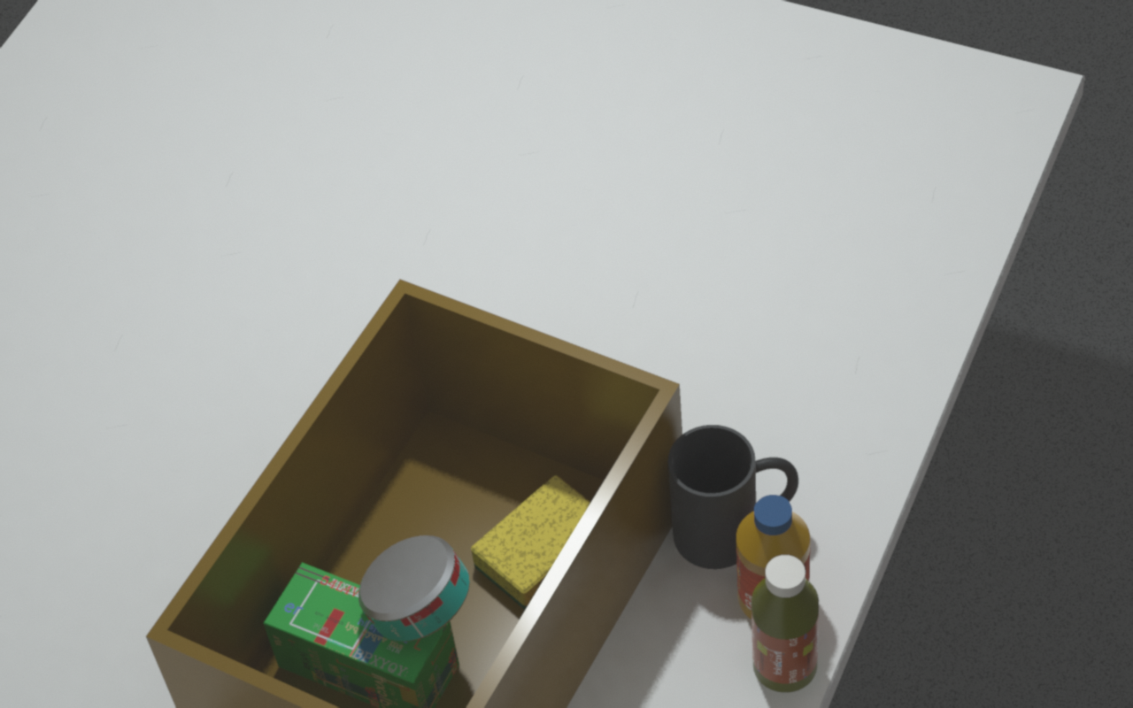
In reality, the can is 0.3ft wide.
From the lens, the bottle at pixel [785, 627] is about 5.9ft away.
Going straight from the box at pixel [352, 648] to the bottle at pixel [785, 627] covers 1.1ft.
